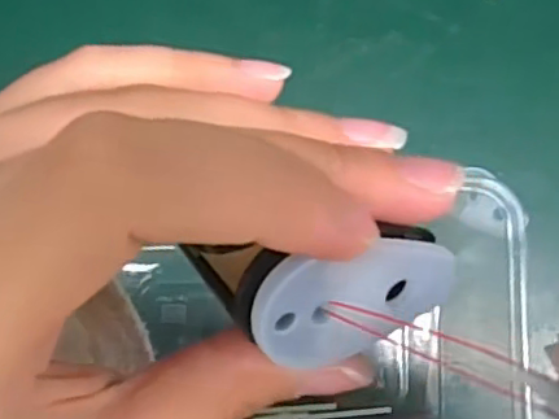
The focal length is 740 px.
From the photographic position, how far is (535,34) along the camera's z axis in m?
0.32

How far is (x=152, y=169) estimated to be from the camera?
84mm

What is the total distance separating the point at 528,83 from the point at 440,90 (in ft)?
0.12

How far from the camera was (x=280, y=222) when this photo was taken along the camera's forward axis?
0.313 feet

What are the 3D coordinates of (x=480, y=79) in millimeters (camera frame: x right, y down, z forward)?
(83, -52, 321)

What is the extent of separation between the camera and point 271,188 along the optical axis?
93mm

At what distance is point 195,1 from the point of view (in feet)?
1.06

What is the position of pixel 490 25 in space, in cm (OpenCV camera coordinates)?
(8.7, -7.5, 32.3)

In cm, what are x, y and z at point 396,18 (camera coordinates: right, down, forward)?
(4.7, -7.7, 32.0)

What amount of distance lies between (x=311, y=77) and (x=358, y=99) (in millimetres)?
22

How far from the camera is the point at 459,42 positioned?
0.32 m

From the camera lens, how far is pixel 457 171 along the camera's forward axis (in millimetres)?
120

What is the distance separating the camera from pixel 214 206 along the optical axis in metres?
0.09

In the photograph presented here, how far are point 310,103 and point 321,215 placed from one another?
0.739ft

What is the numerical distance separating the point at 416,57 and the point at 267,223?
241mm

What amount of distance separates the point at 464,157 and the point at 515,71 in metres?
0.04

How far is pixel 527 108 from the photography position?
319mm
